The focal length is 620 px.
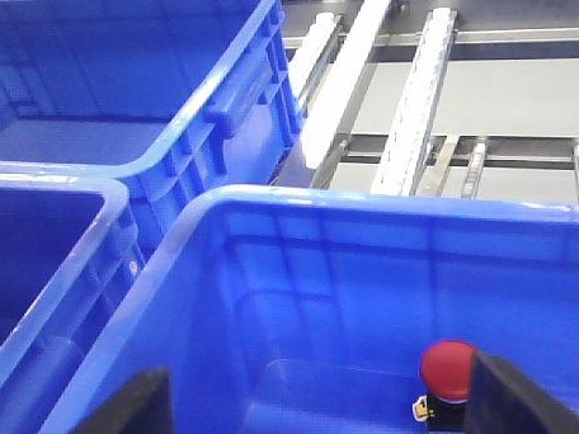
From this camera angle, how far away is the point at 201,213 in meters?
0.359

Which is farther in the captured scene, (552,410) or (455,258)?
(455,258)

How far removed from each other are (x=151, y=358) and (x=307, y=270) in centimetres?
11.2

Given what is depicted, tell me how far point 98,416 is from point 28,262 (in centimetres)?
41.1

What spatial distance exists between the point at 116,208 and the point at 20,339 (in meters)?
0.100

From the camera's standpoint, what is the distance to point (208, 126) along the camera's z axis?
0.478 m

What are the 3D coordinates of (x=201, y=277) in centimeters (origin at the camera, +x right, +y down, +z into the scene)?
(-5.1, 3.5, 36.1)

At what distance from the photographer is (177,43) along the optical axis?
2.222 ft

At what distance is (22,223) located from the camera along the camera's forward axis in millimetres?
438

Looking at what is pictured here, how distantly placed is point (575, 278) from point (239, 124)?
292 millimetres

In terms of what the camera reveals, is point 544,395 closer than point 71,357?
Yes

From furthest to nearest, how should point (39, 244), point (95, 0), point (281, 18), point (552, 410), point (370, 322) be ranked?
point (95, 0), point (281, 18), point (39, 244), point (370, 322), point (552, 410)

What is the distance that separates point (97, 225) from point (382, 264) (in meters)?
0.168

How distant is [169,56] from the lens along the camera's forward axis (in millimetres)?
691

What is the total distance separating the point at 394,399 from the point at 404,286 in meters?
0.096

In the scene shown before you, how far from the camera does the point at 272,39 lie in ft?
1.909

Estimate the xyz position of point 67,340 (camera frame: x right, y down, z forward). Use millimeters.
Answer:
(-115, 65, 329)

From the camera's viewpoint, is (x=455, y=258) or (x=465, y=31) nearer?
(x=455, y=258)

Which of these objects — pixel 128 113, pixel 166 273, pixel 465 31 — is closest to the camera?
pixel 166 273

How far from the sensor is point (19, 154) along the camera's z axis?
75.3 cm

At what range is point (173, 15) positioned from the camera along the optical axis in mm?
656

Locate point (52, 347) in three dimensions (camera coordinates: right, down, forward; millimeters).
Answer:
(-121, 67, 322)

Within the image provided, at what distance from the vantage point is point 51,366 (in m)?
0.317
